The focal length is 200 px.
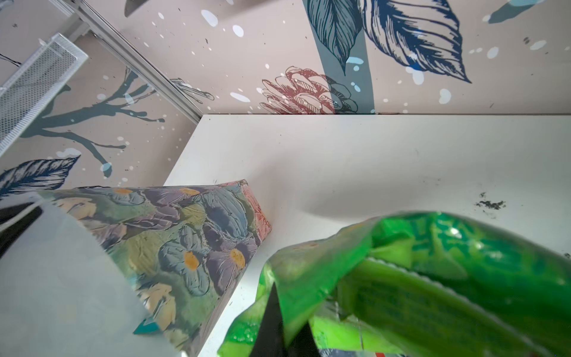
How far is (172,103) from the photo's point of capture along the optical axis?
2.322ft

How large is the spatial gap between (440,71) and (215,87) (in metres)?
0.54

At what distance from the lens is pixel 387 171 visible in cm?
34.8

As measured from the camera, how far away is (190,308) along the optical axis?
0.18 meters

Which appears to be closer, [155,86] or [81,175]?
[81,175]

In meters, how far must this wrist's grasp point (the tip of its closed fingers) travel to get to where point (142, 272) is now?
0.13

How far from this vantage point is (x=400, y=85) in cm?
35.5

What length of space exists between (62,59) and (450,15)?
0.76 m

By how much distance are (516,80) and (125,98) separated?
34.26 inches

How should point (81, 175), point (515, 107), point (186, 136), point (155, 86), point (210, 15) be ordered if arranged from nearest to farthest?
point (515, 107), point (210, 15), point (81, 175), point (155, 86), point (186, 136)

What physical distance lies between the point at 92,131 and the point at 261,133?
47.3 cm

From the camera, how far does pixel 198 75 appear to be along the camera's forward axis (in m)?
0.57

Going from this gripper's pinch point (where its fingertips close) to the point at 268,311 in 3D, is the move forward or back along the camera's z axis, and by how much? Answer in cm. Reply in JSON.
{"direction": "back", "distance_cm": 2.2}

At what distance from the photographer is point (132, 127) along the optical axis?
2.067ft

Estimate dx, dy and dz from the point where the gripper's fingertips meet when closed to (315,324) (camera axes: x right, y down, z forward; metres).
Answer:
(0.024, 0.053, 0.055)

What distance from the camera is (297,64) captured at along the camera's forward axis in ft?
1.34

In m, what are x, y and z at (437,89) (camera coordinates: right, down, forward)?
(0.255, -0.133, 0.332)

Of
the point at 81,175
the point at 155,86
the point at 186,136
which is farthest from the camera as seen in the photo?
the point at 186,136

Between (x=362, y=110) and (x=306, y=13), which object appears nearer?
(x=306, y=13)

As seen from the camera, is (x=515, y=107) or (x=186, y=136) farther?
(x=186, y=136)

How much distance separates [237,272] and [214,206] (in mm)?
86

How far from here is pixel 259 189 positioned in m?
0.46

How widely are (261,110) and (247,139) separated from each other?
98mm

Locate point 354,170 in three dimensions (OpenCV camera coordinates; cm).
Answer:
(13.2, -0.8, 37.5)

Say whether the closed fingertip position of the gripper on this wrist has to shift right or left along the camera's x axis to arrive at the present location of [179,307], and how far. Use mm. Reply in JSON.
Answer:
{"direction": "left", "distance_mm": 89}

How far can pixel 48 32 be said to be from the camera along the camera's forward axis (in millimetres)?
468

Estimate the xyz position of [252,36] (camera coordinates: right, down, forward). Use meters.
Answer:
(-0.063, -0.257, 0.394)
